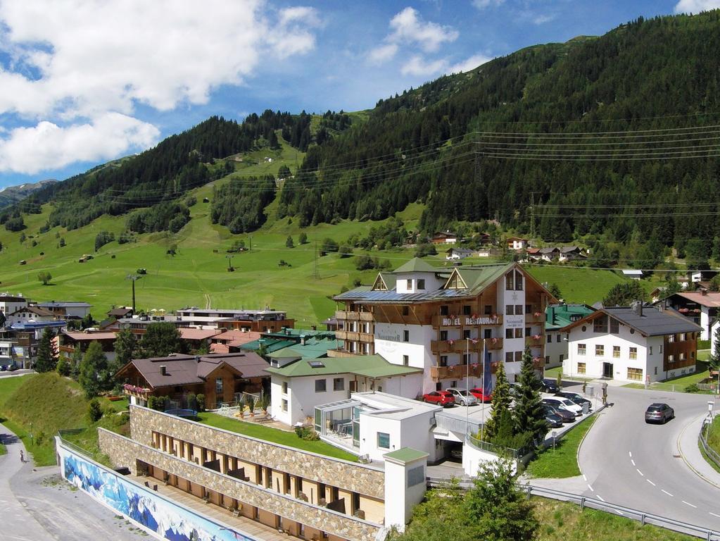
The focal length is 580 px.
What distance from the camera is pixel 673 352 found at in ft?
197

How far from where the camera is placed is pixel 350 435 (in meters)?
42.1

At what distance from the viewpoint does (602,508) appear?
2495 centimetres

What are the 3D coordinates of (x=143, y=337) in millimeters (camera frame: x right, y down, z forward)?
(-29823, 9180, 79375)

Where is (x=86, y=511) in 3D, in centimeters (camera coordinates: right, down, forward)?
(-2264, 1994, 4756)

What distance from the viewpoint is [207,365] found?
5897cm

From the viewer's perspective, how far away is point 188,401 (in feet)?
181

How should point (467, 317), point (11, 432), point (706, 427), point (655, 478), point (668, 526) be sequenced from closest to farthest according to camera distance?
point (668, 526)
point (655, 478)
point (706, 427)
point (467, 317)
point (11, 432)

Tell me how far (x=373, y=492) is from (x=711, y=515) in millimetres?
16547

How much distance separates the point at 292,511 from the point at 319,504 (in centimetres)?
180

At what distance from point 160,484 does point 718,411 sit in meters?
44.3

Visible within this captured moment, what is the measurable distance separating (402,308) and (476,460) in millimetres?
20006

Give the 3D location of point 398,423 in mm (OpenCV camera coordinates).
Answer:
(2396, 9431, 35594)

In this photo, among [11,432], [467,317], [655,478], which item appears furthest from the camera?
[11,432]

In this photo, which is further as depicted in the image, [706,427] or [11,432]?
[11,432]

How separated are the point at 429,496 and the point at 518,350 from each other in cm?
2695

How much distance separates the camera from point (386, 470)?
3152 centimetres

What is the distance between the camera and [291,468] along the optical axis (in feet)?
124

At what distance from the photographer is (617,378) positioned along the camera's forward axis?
58812mm

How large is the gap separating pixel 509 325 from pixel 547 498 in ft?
92.6

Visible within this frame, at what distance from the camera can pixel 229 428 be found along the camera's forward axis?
46.3 meters

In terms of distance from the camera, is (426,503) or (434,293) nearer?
(426,503)

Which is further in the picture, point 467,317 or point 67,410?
point 67,410
